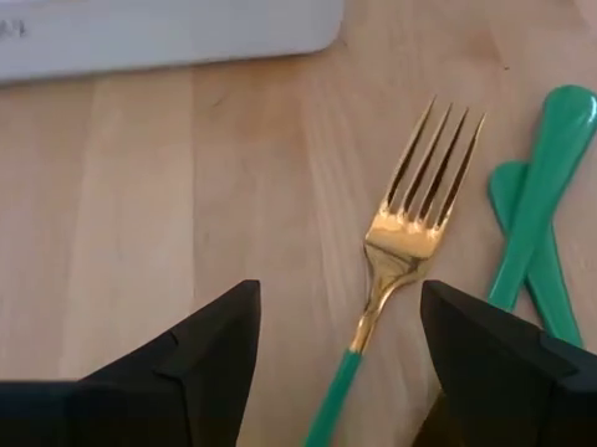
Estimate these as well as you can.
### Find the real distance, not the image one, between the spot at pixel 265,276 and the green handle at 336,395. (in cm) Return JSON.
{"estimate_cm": 4.7}

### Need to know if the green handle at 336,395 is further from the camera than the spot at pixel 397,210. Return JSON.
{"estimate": false}

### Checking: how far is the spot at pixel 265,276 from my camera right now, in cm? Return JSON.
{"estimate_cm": 14.6}

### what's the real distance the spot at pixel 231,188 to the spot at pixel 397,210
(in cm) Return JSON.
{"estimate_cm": 6.5}

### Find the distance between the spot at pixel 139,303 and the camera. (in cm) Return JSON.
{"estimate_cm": 14.5}

